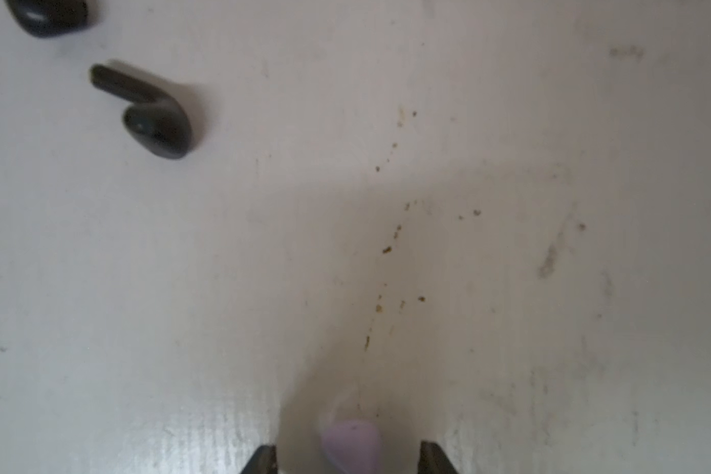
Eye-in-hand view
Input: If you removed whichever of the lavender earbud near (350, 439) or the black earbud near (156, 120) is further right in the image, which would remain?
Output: The black earbud.
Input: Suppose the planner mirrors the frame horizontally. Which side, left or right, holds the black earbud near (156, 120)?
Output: Right.
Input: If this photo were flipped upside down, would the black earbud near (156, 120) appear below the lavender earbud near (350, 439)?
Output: Yes.
